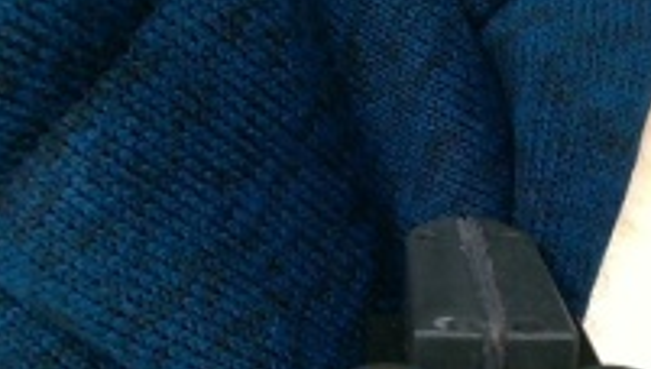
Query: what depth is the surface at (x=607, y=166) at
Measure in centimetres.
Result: around 9.3 cm
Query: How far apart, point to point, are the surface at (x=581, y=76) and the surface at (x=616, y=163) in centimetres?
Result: around 1.3 cm
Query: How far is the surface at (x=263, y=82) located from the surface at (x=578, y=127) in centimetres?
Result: around 4.3 cm
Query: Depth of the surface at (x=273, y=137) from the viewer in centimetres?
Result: around 9.7 cm
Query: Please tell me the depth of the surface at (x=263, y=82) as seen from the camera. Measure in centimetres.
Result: around 9.6 cm
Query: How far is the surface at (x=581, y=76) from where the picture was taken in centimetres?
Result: around 9.4 cm
